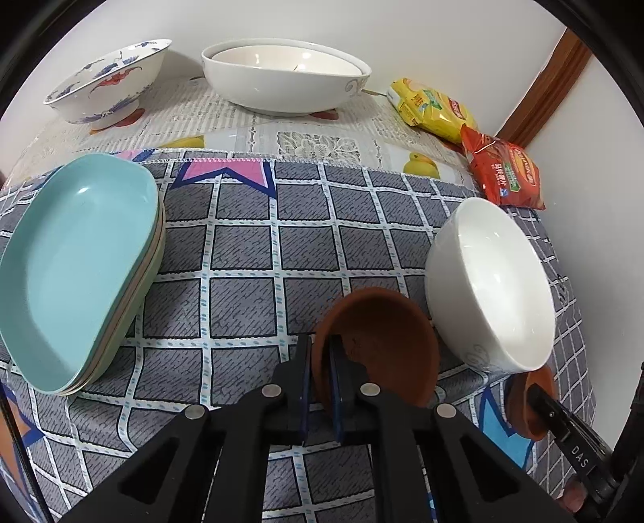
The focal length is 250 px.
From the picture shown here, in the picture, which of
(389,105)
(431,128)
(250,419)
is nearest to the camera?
(250,419)

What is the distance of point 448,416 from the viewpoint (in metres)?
0.061

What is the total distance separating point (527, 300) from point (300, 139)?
24.2 cm

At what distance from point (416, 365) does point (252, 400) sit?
0.088m

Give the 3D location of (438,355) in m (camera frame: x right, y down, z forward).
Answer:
(0.062, 0.039, 0.113)

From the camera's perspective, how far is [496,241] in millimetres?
160

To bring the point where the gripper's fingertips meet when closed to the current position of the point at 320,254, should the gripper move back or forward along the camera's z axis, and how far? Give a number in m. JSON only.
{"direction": "forward", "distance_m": 0.029}

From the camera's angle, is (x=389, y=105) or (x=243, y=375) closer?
(x=243, y=375)

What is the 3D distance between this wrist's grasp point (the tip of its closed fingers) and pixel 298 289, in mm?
35

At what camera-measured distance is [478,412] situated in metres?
0.137

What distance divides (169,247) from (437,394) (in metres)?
0.189

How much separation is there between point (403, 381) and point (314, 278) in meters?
0.080

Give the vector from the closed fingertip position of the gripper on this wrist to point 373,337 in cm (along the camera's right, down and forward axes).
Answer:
(3.1, -0.3, 0.2)

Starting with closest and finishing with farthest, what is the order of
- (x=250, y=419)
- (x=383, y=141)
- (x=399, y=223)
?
(x=250, y=419) → (x=399, y=223) → (x=383, y=141)

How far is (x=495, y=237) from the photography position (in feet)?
0.522

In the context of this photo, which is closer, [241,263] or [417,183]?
[241,263]

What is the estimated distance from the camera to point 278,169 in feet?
0.598

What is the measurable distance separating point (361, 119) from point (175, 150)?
22.3cm

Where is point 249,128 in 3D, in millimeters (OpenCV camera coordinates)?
(-63, -141, 192)

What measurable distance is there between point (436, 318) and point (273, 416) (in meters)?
0.110

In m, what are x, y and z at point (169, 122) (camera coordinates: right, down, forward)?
(-0.158, -0.167, 0.188)

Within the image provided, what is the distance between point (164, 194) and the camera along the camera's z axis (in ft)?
0.484

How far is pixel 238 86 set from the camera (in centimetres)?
16.7

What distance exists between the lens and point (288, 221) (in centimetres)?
16.5

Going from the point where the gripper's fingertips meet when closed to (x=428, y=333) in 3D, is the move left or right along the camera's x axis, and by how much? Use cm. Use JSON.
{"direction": "right", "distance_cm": 5.8}

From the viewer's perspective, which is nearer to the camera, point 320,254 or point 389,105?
point 320,254

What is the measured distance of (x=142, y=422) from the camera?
0.083 m
